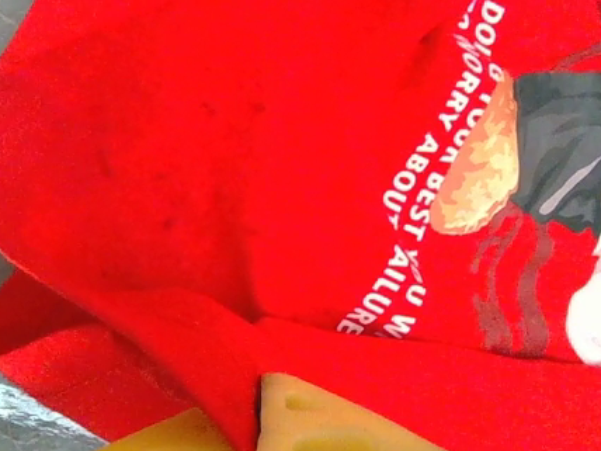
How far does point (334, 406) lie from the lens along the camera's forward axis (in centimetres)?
8.3

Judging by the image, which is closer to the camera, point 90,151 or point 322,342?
point 90,151

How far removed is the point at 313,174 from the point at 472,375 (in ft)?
0.327

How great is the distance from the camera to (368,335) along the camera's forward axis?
0.185 m

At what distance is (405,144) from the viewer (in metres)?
0.180

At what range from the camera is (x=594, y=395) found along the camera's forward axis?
0.809 feet

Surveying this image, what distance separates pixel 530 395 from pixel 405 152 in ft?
0.370

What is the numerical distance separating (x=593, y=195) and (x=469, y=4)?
0.355ft

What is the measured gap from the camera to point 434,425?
0.194 metres

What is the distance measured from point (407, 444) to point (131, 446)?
35 millimetres

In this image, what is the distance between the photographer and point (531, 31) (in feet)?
0.652

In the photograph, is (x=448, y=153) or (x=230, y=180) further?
(x=448, y=153)

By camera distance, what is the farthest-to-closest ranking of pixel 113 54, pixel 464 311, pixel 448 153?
1. pixel 464 311
2. pixel 448 153
3. pixel 113 54

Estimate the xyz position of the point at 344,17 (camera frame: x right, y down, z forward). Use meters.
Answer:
(0.013, -0.059, 0.157)

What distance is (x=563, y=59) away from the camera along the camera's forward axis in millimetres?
211

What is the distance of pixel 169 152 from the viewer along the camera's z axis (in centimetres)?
14.5

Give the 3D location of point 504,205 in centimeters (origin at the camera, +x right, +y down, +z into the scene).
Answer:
(7.4, -0.7, 21.0)

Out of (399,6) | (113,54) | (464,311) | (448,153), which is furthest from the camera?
(464,311)

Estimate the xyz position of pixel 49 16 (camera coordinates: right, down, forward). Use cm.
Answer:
(-6.1, -5.1, 12.7)

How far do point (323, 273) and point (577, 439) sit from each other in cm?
14.1

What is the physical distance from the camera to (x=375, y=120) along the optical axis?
0.172 m

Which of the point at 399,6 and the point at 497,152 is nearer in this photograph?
the point at 399,6

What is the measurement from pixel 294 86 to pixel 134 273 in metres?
0.068
